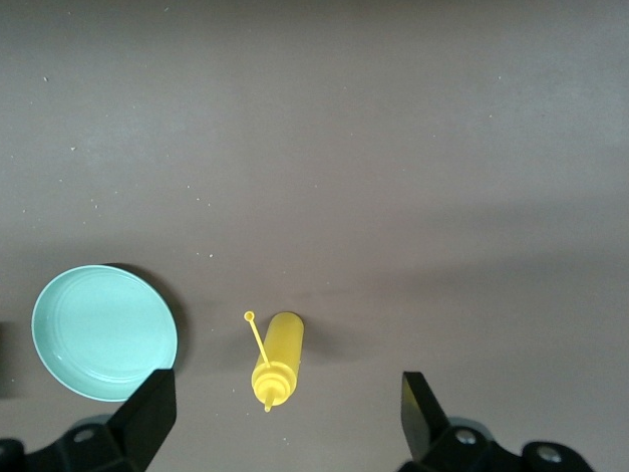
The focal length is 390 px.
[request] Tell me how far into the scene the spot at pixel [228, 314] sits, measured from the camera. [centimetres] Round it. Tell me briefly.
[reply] I'd say 54cm.
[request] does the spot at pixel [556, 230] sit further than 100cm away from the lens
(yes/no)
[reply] no
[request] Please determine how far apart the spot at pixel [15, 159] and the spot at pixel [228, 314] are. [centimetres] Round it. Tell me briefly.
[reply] About 35cm apart.
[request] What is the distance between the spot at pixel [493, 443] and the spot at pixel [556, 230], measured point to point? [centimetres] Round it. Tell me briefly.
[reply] Somewhere around 48cm.
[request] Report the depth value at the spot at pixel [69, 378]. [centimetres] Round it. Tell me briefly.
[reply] About 55cm from the camera.
